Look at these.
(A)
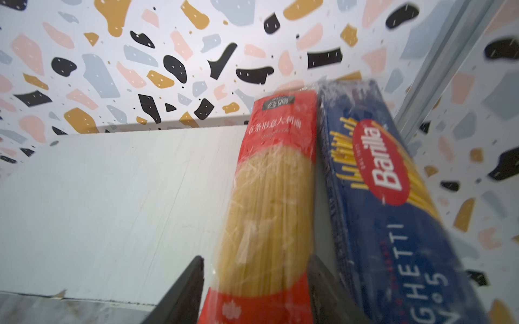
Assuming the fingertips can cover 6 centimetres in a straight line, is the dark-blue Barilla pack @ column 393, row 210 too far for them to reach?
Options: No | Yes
Yes

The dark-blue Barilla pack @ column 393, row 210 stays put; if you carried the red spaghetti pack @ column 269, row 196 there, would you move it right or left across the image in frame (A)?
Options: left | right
right

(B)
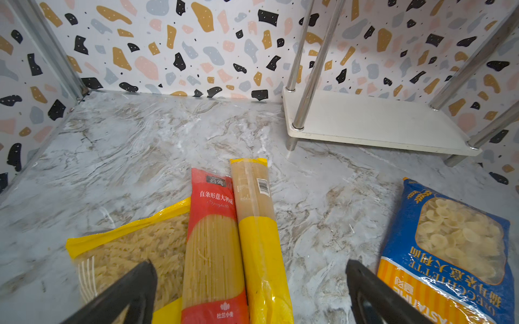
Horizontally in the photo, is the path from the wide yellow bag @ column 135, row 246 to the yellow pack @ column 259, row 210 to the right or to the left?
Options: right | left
right

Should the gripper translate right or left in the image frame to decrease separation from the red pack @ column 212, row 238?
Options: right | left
left

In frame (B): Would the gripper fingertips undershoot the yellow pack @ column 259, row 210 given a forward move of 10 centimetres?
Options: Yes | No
Yes

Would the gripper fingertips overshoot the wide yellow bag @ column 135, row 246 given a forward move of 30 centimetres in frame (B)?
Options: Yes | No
Yes

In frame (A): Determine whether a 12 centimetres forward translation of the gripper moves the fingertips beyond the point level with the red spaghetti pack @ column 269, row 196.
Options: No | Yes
Yes

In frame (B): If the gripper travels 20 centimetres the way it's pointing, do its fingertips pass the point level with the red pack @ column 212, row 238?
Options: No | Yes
Yes

